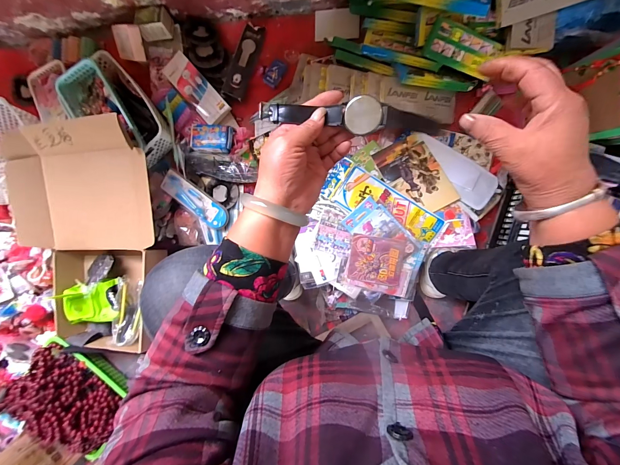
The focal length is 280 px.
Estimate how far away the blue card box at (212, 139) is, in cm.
73.3
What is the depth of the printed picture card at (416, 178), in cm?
69.7
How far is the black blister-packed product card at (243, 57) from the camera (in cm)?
75.2
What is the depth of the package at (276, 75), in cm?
75.8
